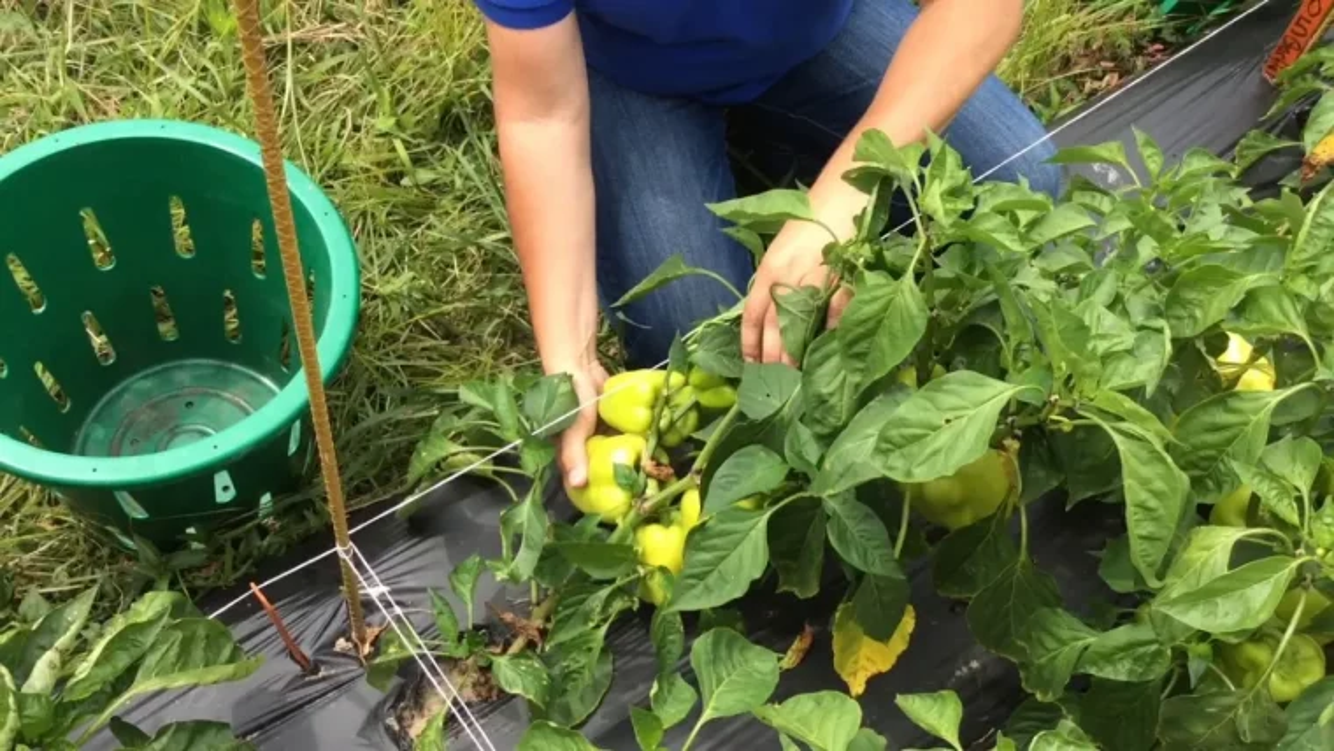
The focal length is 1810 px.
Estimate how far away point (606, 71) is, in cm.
149.8
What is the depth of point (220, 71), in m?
1.747
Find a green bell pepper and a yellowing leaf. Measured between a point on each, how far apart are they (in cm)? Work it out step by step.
Green bell pepper: pixel (606, 476), depth ≈ 125.7 cm
Yellowing leaf: pixel (866, 648), depth ≈ 126.9 cm
Difference in the image plane ≈ 21.9 cm
Depth difference = 126.9 - 125.7 = 1.2 cm
Total distance = √(difference in the image plane² + depth difference²) = √(21.9² + 1.2²) = 21.9 cm
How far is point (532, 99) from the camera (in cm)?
135.6
